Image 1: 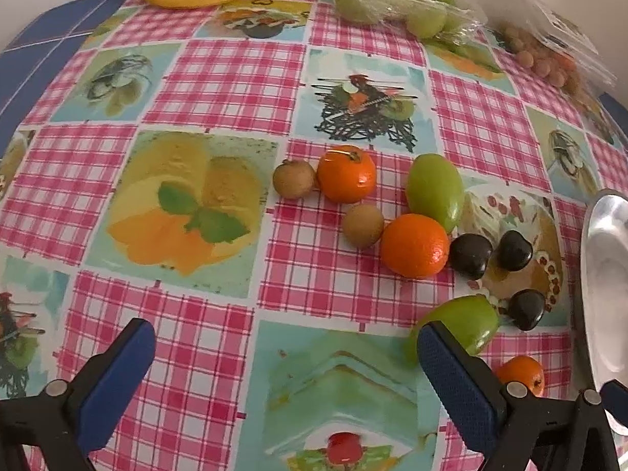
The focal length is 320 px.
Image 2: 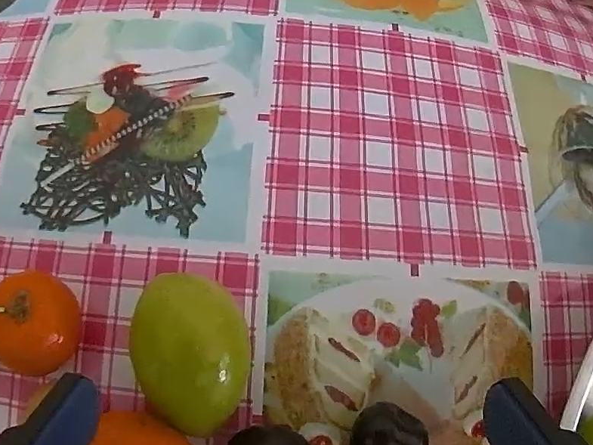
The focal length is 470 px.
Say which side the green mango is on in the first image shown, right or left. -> Right
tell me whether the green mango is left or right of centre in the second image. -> Left
